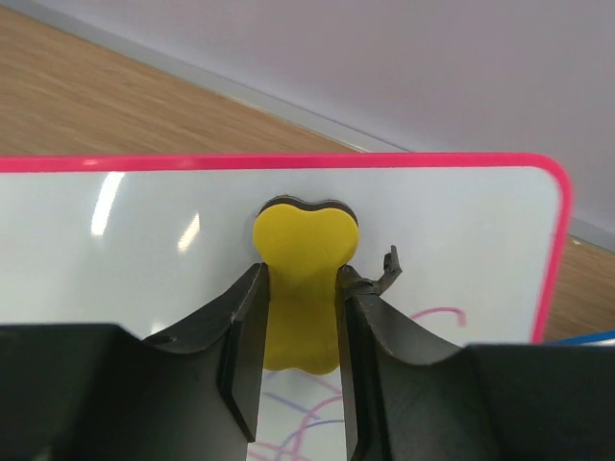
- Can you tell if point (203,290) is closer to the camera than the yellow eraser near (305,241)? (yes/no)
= no
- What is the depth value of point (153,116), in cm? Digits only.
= 37.4
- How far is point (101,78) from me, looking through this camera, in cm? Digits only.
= 38.3
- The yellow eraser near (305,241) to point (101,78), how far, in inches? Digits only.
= 14.4
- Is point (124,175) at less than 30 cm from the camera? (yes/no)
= yes
